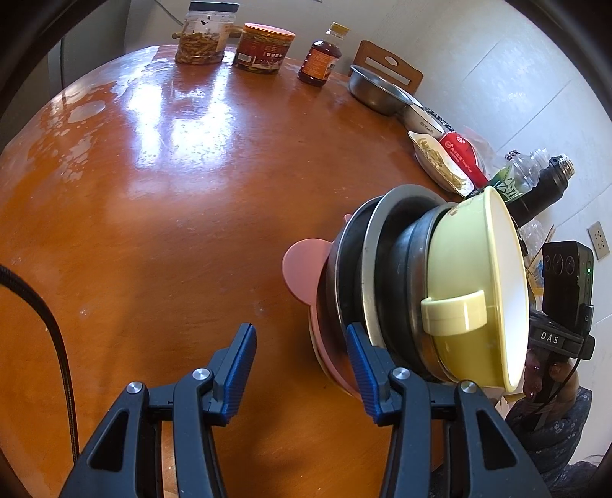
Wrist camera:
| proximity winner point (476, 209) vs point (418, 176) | point (476, 209) |
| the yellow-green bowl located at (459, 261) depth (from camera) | 3 inches |
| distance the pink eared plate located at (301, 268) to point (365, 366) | 3 inches |
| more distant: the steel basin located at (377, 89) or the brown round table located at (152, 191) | the steel basin |
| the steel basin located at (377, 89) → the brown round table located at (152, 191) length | 18 inches |
